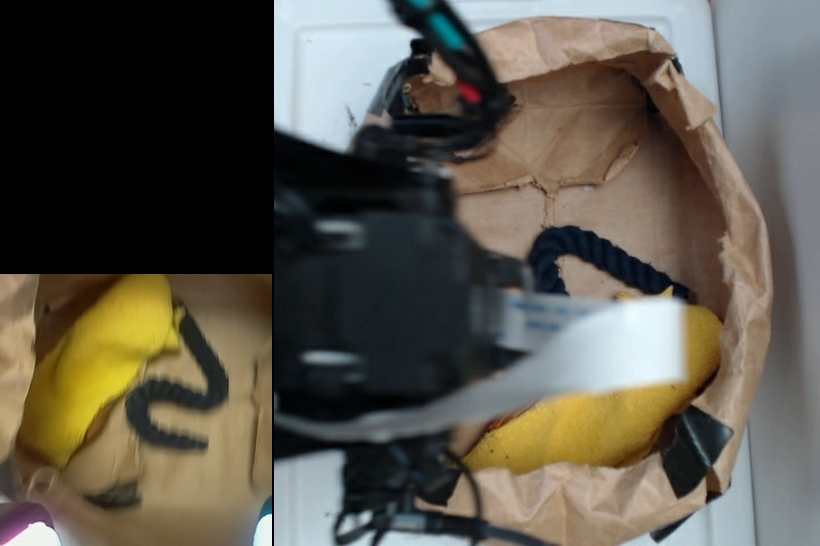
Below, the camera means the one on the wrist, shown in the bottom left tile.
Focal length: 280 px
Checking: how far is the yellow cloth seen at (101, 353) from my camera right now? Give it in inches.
Estimated at 9.0 inches.
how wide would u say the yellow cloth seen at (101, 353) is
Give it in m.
Somewhere near 0.069 meters.
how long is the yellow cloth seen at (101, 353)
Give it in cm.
About 17.6 centimeters.
